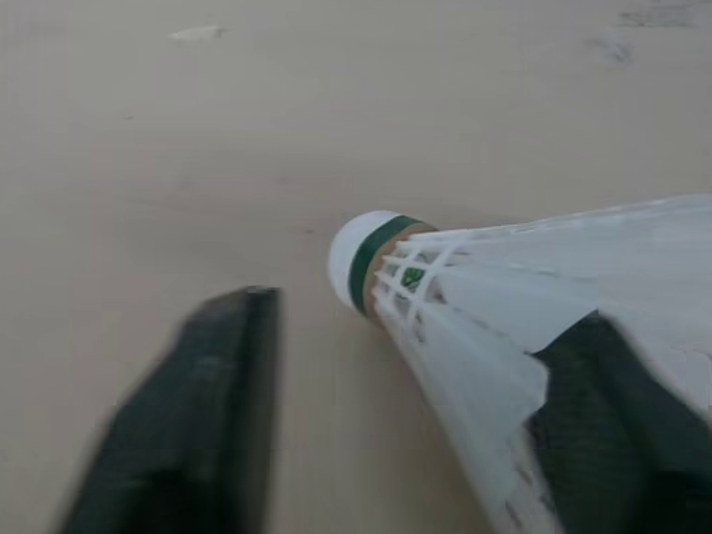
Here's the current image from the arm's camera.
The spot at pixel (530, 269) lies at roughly four inches from the camera.
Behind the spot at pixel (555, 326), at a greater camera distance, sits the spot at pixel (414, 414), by one inch.
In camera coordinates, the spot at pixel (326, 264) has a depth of five inches.
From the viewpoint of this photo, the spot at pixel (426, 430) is four inches away.
